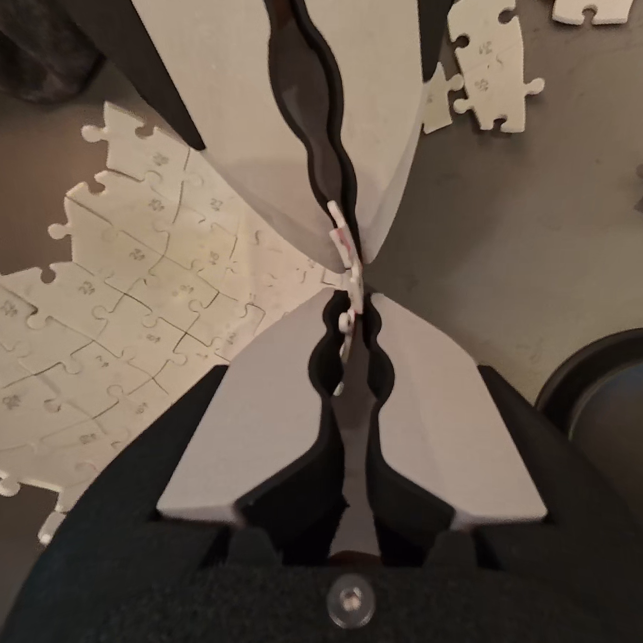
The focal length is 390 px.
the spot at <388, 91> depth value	0.100 metres
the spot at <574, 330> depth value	0.144 metres
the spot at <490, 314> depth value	0.155 metres
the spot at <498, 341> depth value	0.154 metres
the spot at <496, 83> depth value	0.156 metres
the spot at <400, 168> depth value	0.111 metres
